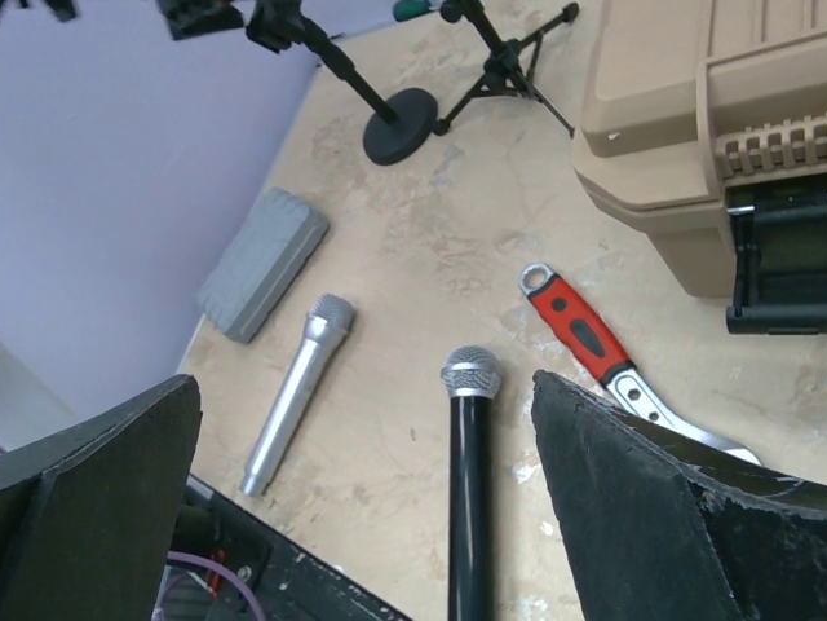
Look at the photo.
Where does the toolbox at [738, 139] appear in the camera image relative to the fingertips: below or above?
above
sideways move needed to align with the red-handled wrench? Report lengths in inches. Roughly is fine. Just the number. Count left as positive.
-6
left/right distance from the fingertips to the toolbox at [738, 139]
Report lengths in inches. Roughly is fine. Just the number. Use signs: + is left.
-6
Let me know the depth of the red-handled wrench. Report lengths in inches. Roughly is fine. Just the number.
18
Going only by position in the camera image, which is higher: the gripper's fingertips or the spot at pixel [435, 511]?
the gripper's fingertips
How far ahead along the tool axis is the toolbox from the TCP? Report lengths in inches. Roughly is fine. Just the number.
5
